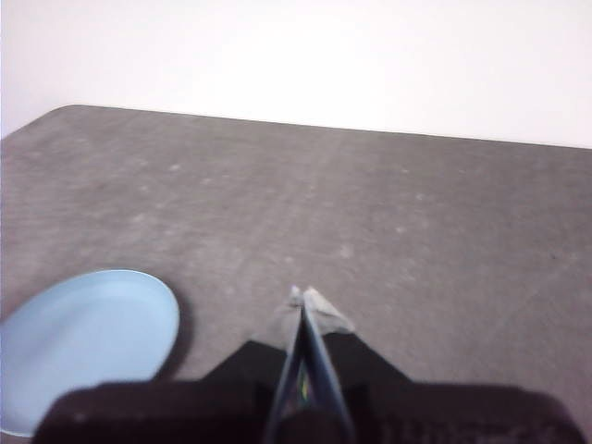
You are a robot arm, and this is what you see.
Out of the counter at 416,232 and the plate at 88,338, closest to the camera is the plate.
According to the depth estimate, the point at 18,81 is one hundred centimetres from the camera.
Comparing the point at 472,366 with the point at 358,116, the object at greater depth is the point at 358,116.
